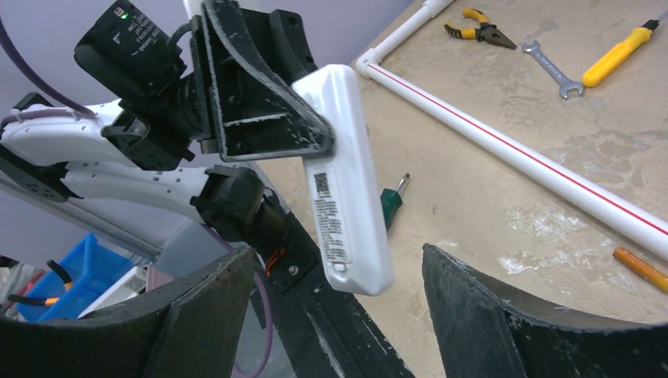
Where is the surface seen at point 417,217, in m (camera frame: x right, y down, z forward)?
(0.094, 0.029, 0.418)

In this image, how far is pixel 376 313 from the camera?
37.6 centimetres

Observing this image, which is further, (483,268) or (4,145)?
(4,145)

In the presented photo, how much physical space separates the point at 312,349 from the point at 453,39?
1.755 feet

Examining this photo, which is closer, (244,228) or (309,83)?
(309,83)

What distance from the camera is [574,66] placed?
416mm

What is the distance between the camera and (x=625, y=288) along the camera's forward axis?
269 mm

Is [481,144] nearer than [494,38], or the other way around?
[481,144]

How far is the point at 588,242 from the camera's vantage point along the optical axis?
30.2 cm

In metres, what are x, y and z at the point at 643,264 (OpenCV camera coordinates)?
(0.237, 0.055, 0.265)

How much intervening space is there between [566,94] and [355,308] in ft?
1.154

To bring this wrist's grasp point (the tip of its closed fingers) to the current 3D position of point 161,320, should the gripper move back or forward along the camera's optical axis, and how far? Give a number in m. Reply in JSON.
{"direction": "back", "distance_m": 0.075}

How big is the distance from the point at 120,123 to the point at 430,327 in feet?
1.184

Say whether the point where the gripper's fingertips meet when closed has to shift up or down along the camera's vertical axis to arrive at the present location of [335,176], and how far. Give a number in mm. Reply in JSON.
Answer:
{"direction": "up", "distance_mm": 35}

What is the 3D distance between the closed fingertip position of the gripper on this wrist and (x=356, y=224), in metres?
0.041

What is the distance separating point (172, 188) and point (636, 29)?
22.75 inches

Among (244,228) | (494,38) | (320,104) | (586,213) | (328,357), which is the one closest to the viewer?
(320,104)

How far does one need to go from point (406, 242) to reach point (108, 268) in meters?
0.620

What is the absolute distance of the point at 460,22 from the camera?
60.2 cm

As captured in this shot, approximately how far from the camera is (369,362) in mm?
351

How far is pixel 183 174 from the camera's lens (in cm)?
44.9

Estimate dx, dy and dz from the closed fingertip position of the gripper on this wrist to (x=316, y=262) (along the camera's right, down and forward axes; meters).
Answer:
(-0.031, 0.068, 0.319)

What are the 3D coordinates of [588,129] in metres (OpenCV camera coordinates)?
(0.265, -0.068, 0.361)

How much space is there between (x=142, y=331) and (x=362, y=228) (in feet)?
0.430

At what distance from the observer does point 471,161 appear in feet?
1.383

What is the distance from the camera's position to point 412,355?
33.1cm

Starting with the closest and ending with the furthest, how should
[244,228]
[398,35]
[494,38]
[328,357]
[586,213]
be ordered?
1. [586,213]
2. [328,357]
3. [244,228]
4. [494,38]
5. [398,35]
